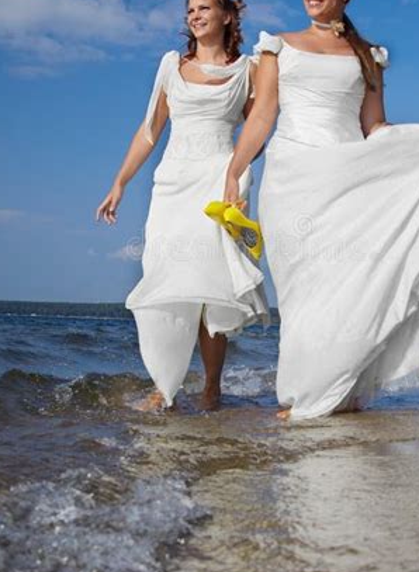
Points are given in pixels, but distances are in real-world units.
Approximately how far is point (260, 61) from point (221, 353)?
1.86m

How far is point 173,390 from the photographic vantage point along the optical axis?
220 inches

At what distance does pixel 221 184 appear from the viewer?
17.8 ft

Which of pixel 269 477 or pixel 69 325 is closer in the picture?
pixel 269 477

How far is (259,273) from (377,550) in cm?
331

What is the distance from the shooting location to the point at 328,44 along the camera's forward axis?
199 inches

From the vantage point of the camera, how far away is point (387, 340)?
4.75 metres

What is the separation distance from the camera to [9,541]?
222cm

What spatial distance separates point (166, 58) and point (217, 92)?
50 cm

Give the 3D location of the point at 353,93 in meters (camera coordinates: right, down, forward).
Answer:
(0.83, -1.11, 5.02)

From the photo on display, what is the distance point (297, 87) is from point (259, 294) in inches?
51.5

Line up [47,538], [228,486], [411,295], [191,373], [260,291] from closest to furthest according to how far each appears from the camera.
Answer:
[47,538] < [228,486] < [411,295] < [260,291] < [191,373]

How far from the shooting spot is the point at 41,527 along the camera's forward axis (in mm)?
2340

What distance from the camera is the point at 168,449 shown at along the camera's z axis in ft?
12.2

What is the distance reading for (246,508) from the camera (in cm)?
260

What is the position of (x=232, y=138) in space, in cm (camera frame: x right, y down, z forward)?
(15, -95, 564)

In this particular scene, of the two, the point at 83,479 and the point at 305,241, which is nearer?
the point at 83,479

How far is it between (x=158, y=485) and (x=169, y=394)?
275 centimetres

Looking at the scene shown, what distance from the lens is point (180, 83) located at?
557 cm

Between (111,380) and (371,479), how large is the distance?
4464 mm

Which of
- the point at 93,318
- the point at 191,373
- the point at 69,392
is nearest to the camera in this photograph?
the point at 69,392

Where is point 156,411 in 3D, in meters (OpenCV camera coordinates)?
(-0.32, 0.76, 5.49)
